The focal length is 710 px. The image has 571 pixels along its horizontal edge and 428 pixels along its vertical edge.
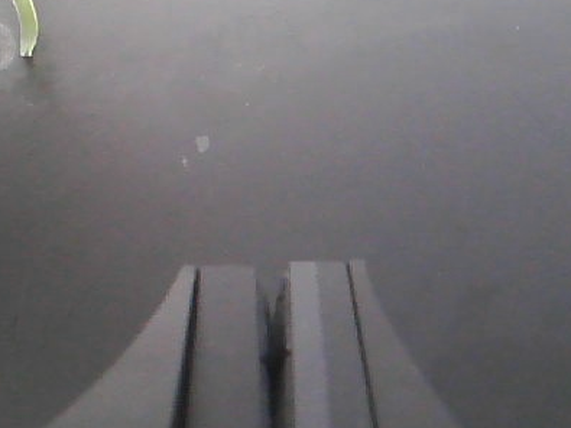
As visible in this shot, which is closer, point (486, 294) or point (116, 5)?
point (486, 294)

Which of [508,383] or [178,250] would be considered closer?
[508,383]

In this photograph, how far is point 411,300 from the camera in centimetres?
28.1

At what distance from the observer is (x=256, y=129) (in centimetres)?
37.7

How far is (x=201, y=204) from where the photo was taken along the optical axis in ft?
1.111

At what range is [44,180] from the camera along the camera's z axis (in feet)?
1.205

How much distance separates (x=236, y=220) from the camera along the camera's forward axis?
328 millimetres

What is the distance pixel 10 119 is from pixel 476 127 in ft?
0.866

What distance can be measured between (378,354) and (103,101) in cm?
35.2

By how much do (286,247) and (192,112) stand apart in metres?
0.125

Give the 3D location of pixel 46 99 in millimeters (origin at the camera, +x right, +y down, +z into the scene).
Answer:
(-145, -70, 426)

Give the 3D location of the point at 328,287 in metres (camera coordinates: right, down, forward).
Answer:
(0.007, 0.011, 0.109)

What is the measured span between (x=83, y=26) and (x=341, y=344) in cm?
44.9

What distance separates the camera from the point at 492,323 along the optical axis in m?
0.269

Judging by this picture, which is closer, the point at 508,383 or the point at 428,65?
the point at 508,383

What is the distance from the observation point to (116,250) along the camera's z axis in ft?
1.057

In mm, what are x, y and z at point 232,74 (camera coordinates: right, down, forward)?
(-32, -84, 421)

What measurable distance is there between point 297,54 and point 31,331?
0.227 metres

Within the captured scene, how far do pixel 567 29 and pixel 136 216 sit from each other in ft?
0.887

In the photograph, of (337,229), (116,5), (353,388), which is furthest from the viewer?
(116,5)

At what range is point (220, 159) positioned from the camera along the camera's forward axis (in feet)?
1.189

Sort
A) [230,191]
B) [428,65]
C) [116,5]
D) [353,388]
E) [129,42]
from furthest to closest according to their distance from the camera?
[116,5], [129,42], [428,65], [230,191], [353,388]

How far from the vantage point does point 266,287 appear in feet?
0.990
